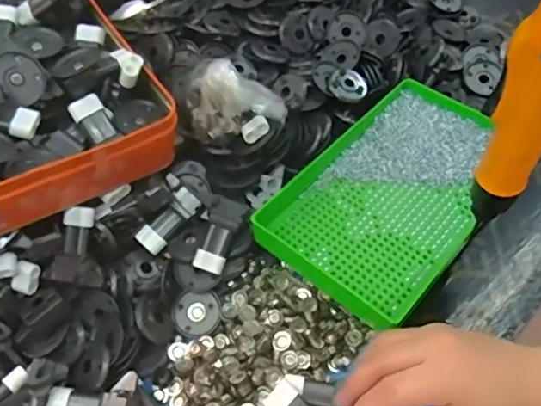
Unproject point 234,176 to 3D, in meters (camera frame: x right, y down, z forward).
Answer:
(-0.032, -0.023, 0.475)

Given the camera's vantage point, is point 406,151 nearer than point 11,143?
No

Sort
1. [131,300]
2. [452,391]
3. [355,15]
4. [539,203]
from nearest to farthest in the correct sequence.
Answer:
[452,391], [131,300], [539,203], [355,15]

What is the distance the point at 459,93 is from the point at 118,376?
442 mm

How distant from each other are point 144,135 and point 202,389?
0.684ft

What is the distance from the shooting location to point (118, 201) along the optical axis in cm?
46.3

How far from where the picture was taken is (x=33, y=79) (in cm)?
42.4

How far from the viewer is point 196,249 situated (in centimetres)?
45.9

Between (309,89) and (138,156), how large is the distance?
0.621ft

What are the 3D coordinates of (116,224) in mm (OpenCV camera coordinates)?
(-131, 19, 455)

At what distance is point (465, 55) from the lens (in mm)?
600

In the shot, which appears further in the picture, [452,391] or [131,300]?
[131,300]

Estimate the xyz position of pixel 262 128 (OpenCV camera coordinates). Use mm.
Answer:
(-7, -67, 482)

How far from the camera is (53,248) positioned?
450mm

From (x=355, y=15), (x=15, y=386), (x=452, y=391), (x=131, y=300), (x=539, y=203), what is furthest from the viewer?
(x=355, y=15)

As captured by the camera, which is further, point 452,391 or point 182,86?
point 182,86

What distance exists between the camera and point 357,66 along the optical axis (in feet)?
1.847

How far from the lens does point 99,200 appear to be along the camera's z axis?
0.458 meters

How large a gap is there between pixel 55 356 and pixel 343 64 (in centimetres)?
39.2

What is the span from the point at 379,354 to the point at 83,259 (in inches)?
9.74

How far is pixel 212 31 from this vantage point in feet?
1.828

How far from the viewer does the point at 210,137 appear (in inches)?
19.08

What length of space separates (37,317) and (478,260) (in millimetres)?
376
